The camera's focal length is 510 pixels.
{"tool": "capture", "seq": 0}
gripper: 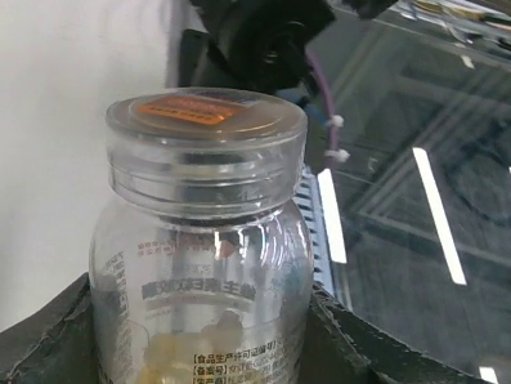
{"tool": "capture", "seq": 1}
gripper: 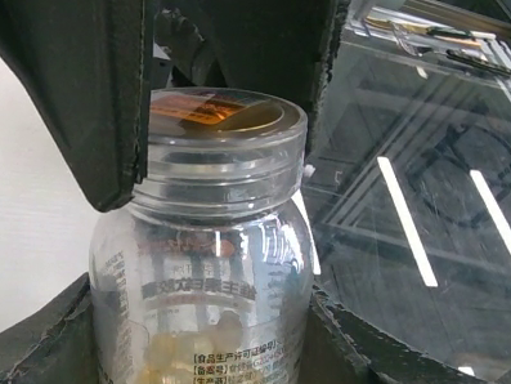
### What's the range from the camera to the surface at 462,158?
22 inches from the camera.

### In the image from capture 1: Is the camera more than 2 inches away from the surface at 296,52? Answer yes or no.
yes

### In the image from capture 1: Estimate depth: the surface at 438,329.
Maybe 16 inches.

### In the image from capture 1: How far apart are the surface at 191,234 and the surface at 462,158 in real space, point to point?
roughly 21 inches

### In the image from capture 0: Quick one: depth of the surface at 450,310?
The surface at 450,310 sits about 15 inches away.

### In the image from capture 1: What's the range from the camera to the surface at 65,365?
4 inches.

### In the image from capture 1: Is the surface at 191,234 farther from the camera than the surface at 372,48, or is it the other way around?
The surface at 372,48 lies farther out.

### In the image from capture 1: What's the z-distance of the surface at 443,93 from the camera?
Depth: 25 inches.

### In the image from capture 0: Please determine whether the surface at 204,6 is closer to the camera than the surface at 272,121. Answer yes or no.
no

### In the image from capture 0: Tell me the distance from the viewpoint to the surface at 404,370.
3 inches or so.

